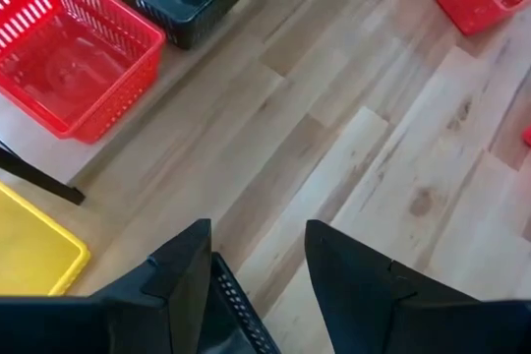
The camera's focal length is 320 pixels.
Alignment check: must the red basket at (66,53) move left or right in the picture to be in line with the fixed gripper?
Right.
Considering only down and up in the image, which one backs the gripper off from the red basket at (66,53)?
Down.
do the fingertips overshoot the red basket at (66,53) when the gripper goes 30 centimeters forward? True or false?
True.
